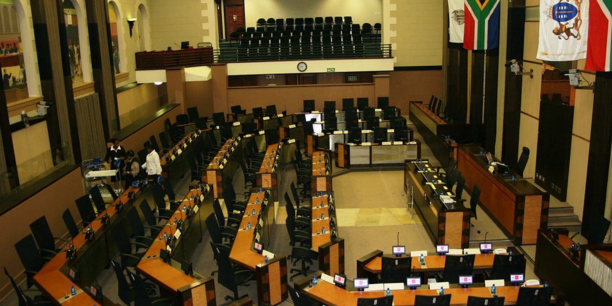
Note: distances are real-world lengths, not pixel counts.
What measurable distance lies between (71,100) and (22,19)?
2.30 m

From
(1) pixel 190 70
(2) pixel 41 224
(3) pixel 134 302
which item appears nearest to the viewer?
(3) pixel 134 302

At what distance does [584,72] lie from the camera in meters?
10.5

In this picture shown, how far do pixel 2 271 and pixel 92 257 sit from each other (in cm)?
140

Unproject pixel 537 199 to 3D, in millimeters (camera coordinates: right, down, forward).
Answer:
(4195, 837, 9984)

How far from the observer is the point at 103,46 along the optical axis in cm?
1712

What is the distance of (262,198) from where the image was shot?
11.2 m

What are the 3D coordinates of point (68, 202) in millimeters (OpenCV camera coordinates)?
(-4978, 1038, 11539)

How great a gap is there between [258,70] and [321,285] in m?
15.0

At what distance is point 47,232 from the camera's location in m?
9.32

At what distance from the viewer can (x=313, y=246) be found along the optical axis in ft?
29.3

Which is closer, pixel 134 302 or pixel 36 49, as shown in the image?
pixel 134 302

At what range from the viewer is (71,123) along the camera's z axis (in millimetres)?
14281

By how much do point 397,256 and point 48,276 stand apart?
5127 millimetres

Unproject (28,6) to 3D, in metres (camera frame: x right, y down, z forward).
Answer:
(-6.66, -3.52, 13.22)

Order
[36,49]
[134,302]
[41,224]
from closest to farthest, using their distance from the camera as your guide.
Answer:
[134,302]
[41,224]
[36,49]

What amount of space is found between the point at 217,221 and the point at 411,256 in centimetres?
385

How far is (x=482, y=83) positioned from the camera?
16219mm

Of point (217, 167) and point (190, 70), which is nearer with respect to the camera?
point (217, 167)

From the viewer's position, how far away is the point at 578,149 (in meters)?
10.8

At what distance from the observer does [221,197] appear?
13.7 meters

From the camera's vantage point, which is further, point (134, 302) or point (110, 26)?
point (110, 26)

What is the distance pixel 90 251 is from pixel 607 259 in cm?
775
